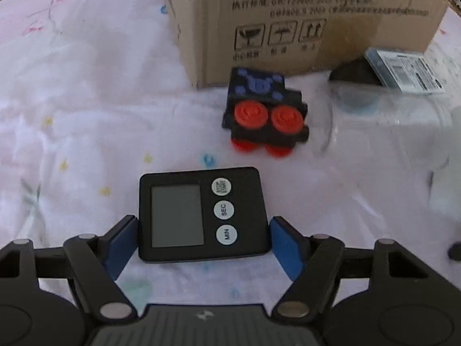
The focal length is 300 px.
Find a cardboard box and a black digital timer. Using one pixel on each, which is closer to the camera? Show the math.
Cardboard box: at (314, 16), depth: about 17.7 cm
Black digital timer: at (195, 215), depth: about 14.9 cm
Comparison: 14.9 < 17.7
Closer to the camera: black digital timer
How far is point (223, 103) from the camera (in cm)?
20.6
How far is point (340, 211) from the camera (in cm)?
16.4
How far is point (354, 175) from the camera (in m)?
0.176
